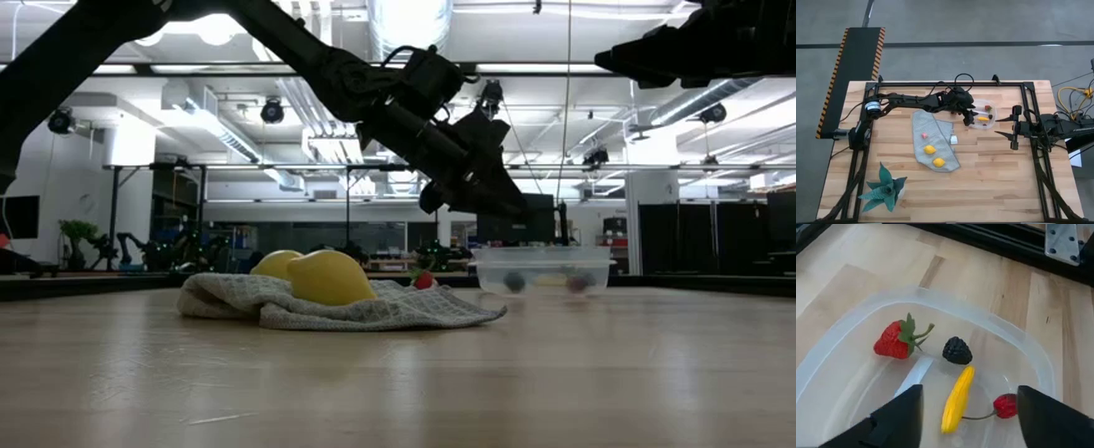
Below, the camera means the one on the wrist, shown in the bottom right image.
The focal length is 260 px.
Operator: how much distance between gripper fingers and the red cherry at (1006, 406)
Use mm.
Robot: 104 mm
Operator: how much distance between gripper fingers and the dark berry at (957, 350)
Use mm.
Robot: 117 mm
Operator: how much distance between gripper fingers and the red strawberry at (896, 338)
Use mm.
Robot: 112 mm
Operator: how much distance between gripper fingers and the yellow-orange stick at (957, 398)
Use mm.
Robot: 94 mm
